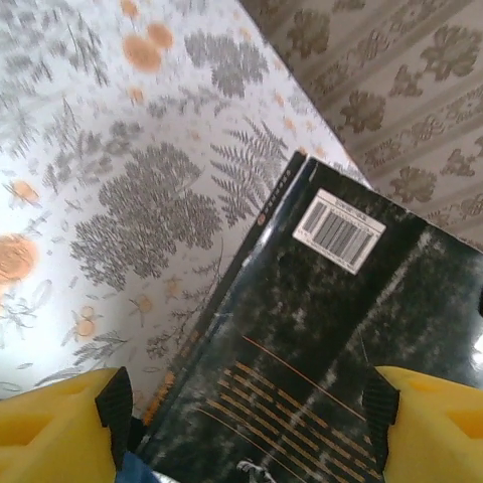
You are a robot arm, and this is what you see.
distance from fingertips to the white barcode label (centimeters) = 12.3
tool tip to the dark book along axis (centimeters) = 10.2
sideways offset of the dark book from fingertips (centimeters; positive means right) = 4.9
